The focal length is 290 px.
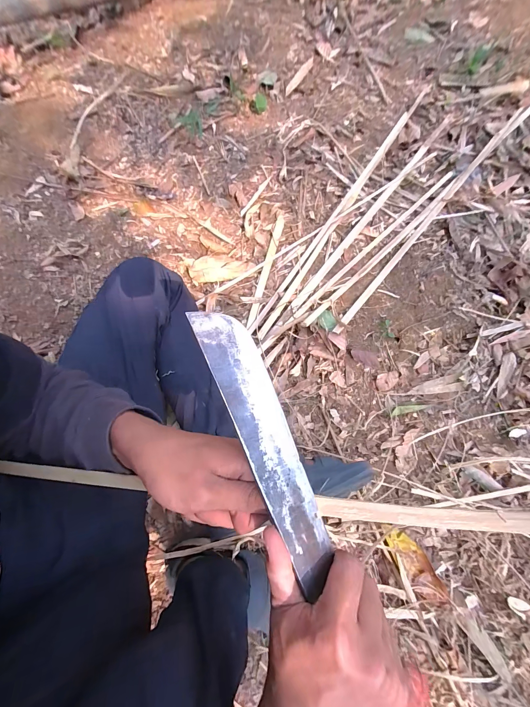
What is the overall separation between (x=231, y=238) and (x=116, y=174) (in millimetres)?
372

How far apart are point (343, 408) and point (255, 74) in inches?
38.72

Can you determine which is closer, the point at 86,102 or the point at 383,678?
the point at 383,678

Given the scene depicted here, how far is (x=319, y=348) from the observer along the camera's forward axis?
584 mm

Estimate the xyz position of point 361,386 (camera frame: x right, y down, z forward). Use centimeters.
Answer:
(19.5, 6.8, 56.8)

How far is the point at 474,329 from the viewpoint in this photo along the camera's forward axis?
578mm

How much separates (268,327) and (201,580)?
1.385ft

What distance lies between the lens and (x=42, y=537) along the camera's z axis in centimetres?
29.6

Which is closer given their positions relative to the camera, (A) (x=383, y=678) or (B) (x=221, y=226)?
(A) (x=383, y=678)

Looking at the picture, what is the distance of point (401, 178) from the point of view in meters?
0.672

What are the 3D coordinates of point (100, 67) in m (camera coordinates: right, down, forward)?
(-0.501, -0.868, 0.931)

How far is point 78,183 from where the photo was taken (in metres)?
0.740

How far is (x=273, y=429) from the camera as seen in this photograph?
0.667 ft

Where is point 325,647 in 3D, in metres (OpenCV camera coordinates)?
(0.036, 0.174, 0.161)

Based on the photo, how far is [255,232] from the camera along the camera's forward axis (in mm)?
658

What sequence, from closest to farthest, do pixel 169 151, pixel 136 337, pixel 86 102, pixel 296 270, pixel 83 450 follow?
pixel 83 450
pixel 136 337
pixel 296 270
pixel 169 151
pixel 86 102

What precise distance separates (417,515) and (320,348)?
0.410 meters

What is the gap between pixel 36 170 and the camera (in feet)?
2.459

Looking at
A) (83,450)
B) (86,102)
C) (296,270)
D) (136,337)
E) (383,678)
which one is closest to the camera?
(383,678)

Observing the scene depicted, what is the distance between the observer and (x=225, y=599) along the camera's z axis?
0.288 m

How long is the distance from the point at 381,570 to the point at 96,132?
1215 millimetres

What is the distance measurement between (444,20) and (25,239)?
1335mm

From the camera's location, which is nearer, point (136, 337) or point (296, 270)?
point (136, 337)
